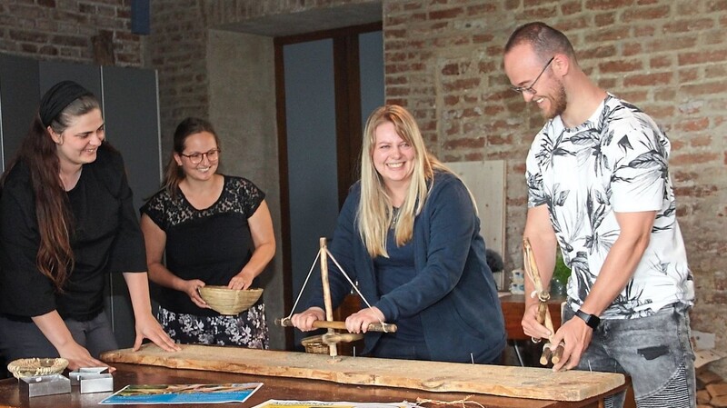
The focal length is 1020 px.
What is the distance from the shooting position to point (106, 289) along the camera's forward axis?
5.72 m

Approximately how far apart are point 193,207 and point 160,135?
2.46 metres

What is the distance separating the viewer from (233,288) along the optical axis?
403 centimetres

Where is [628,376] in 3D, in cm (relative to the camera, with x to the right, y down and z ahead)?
(72, 47, 279)

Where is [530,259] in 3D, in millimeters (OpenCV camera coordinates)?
(455, 151, 2785)

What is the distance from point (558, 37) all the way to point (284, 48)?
4558mm

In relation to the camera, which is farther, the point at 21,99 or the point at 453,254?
the point at 21,99

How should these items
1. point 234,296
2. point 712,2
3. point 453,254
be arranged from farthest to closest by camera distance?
point 712,2 → point 234,296 → point 453,254

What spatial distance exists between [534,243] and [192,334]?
1.73 metres

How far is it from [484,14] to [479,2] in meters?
0.08

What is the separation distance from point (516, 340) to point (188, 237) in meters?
2.08

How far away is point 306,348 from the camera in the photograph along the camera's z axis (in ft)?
10.5

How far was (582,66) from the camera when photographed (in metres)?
5.29

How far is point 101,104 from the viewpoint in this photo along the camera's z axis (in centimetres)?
569

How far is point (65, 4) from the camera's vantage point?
6.52m

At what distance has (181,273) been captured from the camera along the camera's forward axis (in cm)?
436

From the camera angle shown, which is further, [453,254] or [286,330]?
[286,330]

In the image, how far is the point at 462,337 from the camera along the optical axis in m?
3.20

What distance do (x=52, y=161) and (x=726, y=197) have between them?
10.3 ft

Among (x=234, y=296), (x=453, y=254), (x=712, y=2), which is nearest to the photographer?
(x=453, y=254)

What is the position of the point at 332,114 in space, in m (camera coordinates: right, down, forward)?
(-0.21, -0.61, 6.98)

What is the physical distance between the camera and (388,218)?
3.32 meters

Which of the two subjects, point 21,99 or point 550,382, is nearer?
point 550,382
